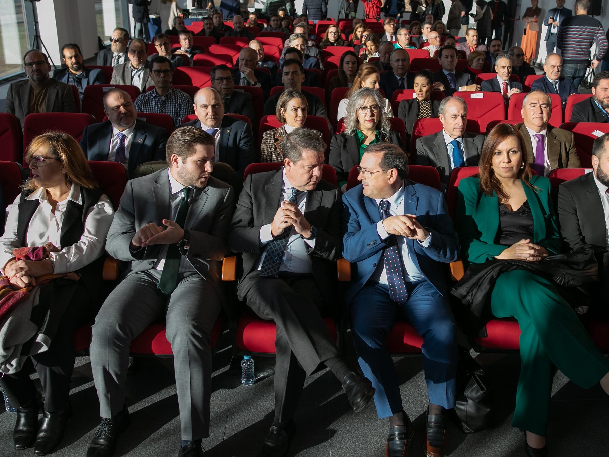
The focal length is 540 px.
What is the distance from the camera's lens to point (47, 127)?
3656mm

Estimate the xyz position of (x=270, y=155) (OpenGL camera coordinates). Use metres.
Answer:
(-0.22, 0.47, -3.52)

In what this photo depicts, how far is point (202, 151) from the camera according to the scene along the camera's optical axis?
238 cm

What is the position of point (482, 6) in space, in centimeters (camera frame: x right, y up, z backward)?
(358, 446, -1086)

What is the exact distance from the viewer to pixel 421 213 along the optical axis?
241 centimetres

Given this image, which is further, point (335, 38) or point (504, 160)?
point (335, 38)

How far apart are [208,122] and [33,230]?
1.36 metres

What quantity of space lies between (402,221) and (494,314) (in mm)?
559

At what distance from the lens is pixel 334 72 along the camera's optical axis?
19.4ft

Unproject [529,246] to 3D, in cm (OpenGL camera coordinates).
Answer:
(97, -8, -232)

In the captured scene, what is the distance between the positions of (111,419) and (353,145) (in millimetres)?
2074

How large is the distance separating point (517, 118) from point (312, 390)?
3.05 meters

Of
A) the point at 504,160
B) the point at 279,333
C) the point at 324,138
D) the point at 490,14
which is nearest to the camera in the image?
the point at 279,333

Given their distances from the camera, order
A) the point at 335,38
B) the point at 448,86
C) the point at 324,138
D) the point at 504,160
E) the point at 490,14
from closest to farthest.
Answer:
the point at 504,160 → the point at 324,138 → the point at 448,86 → the point at 335,38 → the point at 490,14

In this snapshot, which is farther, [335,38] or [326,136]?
[335,38]

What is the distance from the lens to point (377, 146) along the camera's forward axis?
2355 millimetres

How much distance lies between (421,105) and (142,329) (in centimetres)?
306

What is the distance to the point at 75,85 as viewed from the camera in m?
5.53

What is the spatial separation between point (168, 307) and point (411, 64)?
5179mm

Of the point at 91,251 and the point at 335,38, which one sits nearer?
the point at 91,251

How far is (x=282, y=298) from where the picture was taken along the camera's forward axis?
2.15 meters

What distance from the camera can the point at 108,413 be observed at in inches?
80.9

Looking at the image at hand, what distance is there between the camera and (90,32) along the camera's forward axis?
11.6m
